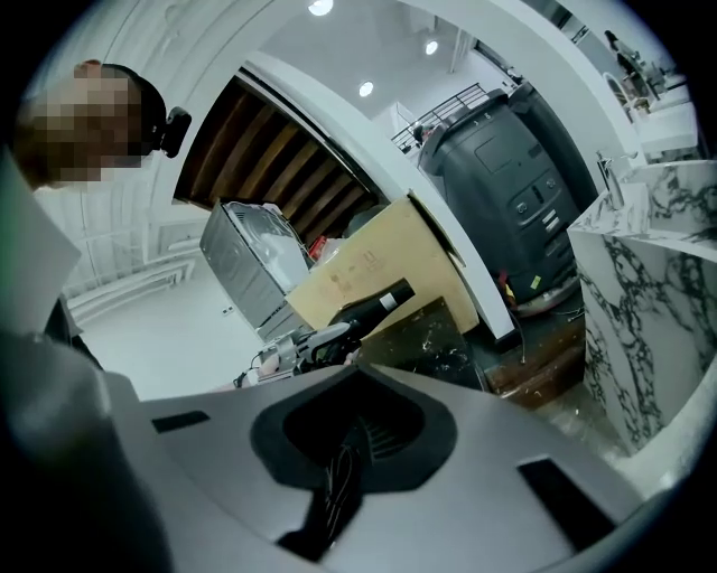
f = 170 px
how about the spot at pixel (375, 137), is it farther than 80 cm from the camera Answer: no
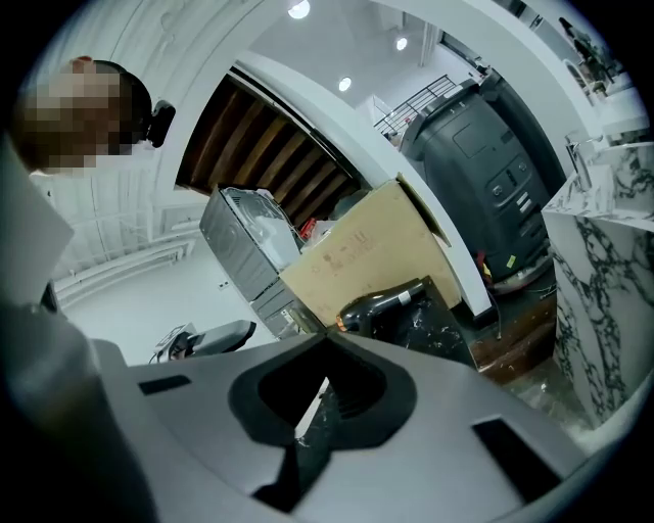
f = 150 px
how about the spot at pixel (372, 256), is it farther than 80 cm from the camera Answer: no
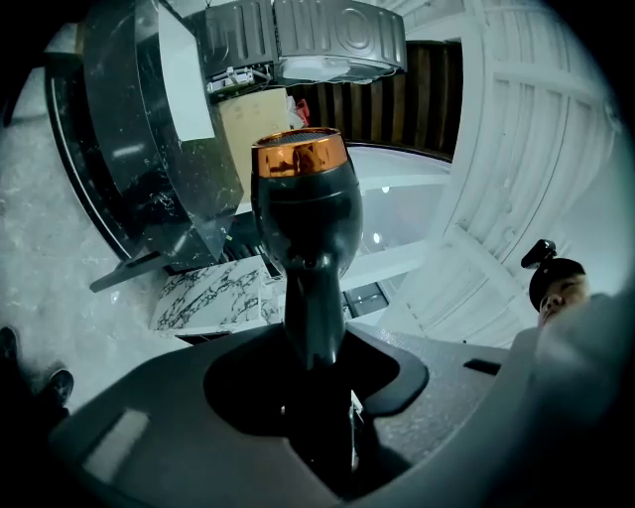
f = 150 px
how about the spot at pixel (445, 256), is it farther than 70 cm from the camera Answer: yes
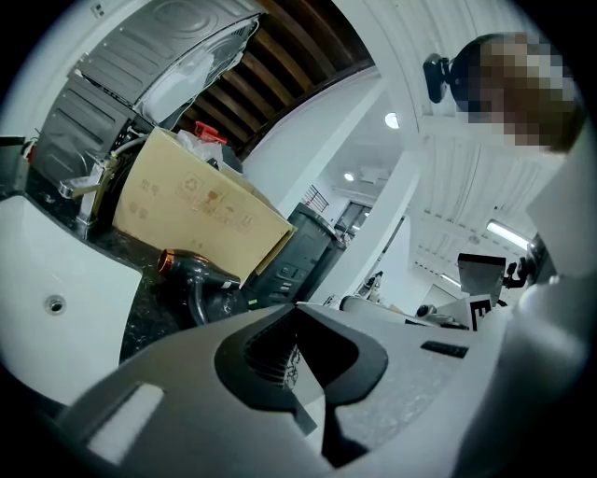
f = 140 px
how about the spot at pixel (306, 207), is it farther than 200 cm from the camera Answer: no
